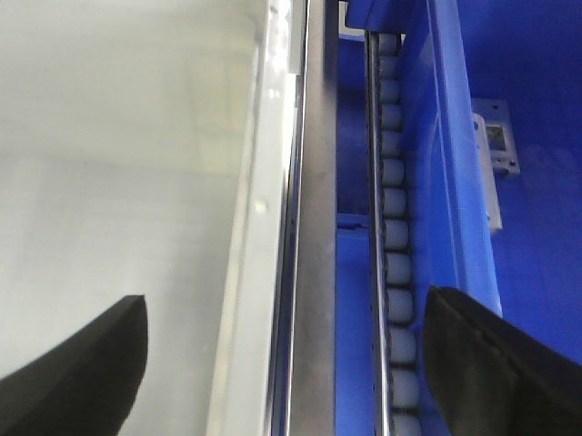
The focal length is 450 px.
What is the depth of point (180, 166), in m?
0.43
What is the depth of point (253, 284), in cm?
18.4
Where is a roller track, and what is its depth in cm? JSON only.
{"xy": [393, 306], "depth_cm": 41.9}
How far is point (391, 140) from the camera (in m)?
0.50
